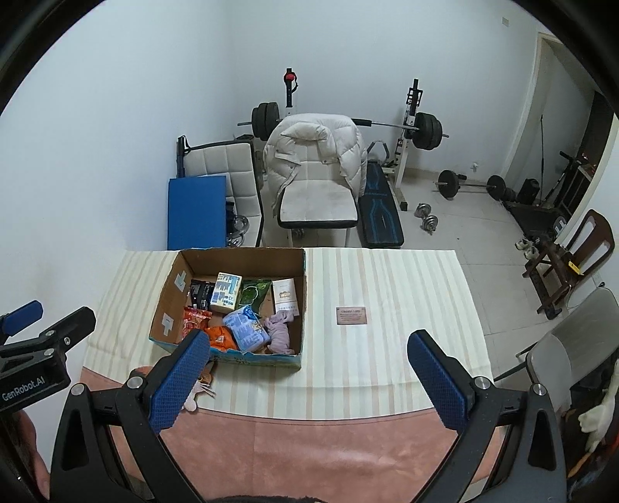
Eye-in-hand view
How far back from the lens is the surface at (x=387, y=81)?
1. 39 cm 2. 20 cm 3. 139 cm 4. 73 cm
3
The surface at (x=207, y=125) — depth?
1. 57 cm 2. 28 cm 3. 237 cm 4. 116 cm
4
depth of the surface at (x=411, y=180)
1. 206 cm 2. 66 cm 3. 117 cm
1
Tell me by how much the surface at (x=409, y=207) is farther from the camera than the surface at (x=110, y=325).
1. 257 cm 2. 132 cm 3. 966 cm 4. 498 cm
2
